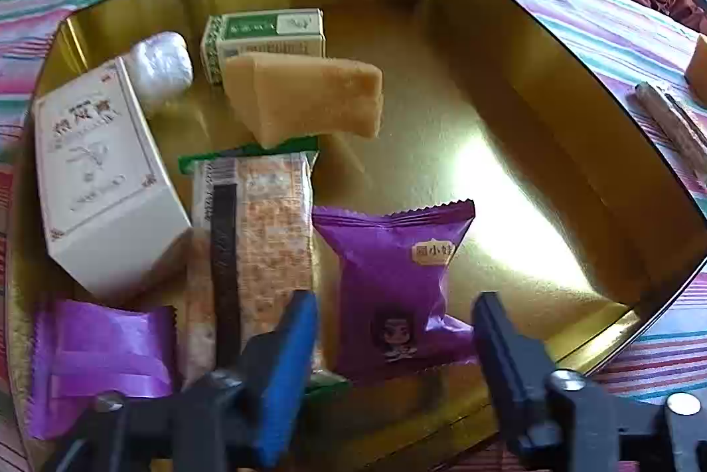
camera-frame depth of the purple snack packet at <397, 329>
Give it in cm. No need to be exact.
12
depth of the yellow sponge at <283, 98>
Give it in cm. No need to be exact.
16
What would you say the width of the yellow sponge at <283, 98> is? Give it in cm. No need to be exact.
3
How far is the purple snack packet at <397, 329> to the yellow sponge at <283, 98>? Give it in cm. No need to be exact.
10
